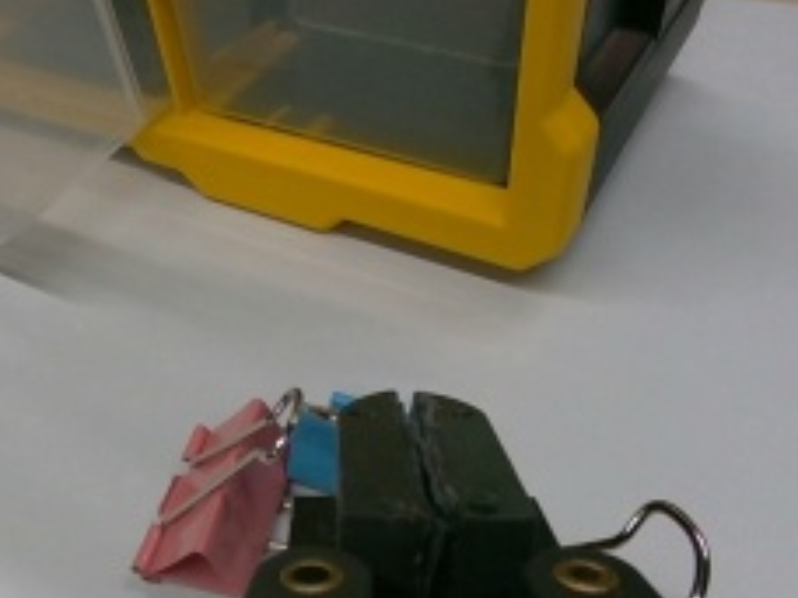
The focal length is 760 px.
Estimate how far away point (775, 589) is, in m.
0.161
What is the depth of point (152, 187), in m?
0.276
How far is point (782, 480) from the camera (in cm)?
17.7
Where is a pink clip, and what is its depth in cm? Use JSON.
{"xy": [204, 540], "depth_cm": 15.6}
